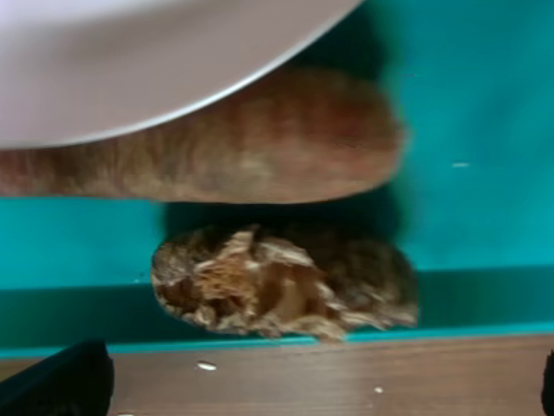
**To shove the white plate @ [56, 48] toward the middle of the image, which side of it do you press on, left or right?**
left

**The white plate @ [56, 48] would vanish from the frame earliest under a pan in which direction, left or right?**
right

